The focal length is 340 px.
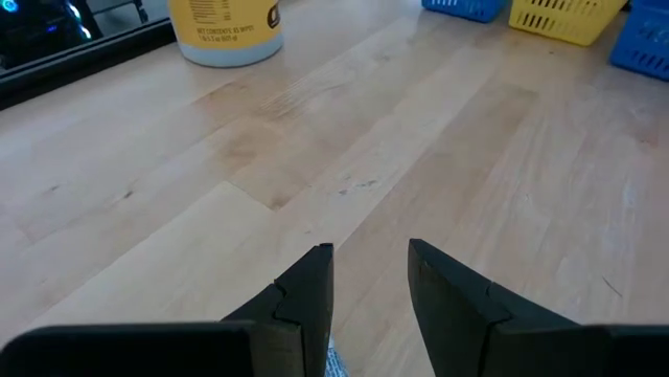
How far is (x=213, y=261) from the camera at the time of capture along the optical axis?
0.618ft

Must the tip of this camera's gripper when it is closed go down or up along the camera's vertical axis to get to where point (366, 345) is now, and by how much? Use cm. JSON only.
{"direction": "down", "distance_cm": 5.4}

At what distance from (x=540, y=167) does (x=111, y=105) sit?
34.9 cm

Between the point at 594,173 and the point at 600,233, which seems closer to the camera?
the point at 600,233

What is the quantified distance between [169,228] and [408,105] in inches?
8.28

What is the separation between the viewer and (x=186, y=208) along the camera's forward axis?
21.3 centimetres

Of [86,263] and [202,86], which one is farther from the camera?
[202,86]

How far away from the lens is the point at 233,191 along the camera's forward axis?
0.224 meters

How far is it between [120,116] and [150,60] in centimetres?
9.6

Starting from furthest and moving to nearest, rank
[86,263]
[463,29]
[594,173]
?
[463,29] > [594,173] > [86,263]

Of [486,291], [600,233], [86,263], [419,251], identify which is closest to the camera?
[486,291]

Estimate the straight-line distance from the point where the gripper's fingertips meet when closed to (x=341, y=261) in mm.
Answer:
84

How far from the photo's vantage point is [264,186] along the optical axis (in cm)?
22.7

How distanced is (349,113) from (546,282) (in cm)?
18.5

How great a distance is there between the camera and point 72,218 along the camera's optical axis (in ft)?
0.676

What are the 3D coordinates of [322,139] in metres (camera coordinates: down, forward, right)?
(-0.040, 0.260, -0.011)

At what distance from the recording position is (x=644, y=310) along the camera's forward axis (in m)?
0.174

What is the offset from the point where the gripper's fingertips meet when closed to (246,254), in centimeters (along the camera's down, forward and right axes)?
(1.7, 8.2, -6.2)

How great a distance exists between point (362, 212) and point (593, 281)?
13.4cm

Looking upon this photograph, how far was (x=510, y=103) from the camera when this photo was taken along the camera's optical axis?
0.300 m

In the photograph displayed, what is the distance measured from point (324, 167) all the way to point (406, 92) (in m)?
0.121

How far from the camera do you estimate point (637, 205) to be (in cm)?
22.2

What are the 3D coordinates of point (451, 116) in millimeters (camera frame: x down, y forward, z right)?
(-63, 284, 95)

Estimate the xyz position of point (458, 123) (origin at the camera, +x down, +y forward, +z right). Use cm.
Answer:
(-5.7, 27.8, 10.0)

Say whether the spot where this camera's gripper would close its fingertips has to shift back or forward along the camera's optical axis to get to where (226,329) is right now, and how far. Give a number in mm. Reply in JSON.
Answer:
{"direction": "back", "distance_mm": 74}

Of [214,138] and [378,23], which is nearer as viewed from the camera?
[214,138]

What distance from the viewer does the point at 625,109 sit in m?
0.297
